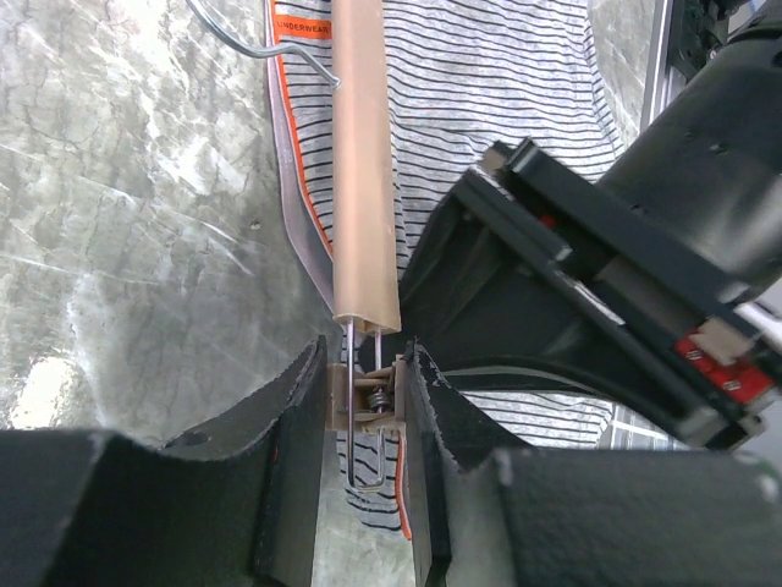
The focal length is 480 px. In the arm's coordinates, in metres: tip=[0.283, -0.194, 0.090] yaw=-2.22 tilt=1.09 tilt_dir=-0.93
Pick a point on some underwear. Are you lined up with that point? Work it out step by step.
Underwear: at (489, 98)
Spot straight below the gripper: (364, 353)
Gap right in the image ~ 0.112 m
Gap up in the image ~ 0.157 m
Image right, in the arm's axes = (cos(yaw), sin(yaw)) = (cos(-2.22), sin(-2.22)) = (-0.605, -0.797)
Image up, in the arm's axes = (-sin(yaw), cos(yaw)) = (0.797, -0.605)
Move = gap right * image right + gap up * image up = 0.112 * (-0.605, -0.797) + 0.157 * (0.797, -0.605) = (0.057, -0.184) m
Goal = tip + move = (0.283, -0.194) + (0.057, -0.184) = (0.340, -0.378) m
Length of the move = sqrt(0.057**2 + (-0.184)**2) = 0.193 m
Lined up (within 0.02 m)? 0.193 >= 0.02, so no
